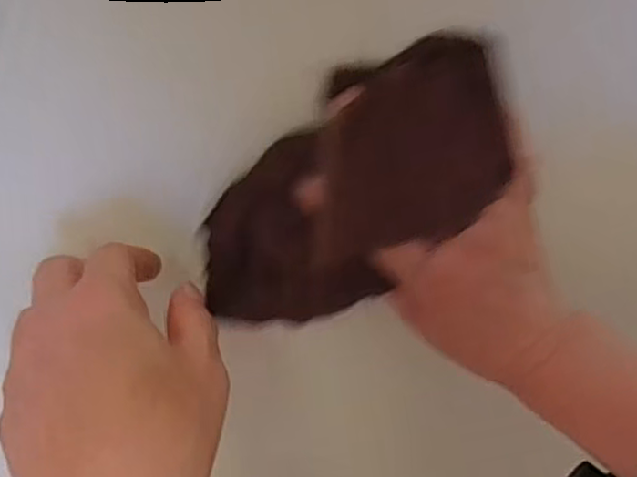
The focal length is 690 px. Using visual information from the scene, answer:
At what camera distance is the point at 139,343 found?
22.5cm

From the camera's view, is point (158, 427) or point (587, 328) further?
point (587, 328)

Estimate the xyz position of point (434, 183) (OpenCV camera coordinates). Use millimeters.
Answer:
(50, -24, 299)

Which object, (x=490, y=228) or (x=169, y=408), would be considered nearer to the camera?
(x=169, y=408)

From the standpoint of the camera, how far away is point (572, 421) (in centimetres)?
33.0

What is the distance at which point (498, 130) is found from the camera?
298mm

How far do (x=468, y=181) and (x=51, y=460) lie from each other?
198 mm

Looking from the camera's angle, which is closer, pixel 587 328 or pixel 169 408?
pixel 169 408

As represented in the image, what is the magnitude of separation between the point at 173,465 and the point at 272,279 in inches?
5.09

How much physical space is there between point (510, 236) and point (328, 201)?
0.09 meters

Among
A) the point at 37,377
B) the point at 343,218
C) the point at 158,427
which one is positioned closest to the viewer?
the point at 158,427

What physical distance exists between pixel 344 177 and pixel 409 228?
0.129 feet

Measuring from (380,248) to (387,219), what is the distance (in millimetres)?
14

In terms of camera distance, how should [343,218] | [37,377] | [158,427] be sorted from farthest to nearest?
[343,218], [37,377], [158,427]

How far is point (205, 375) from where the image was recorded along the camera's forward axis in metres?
0.24

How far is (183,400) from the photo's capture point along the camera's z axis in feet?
0.72

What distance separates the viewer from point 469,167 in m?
0.30

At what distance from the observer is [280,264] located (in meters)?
0.32

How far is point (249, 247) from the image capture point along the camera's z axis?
31.8 centimetres

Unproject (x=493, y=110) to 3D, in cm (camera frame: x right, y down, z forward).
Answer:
(7.4, -5.4, 29.3)

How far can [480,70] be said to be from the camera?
28.6cm

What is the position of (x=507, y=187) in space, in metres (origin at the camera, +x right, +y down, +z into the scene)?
(0.085, -0.023, 0.312)

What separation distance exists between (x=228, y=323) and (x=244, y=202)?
5.9cm
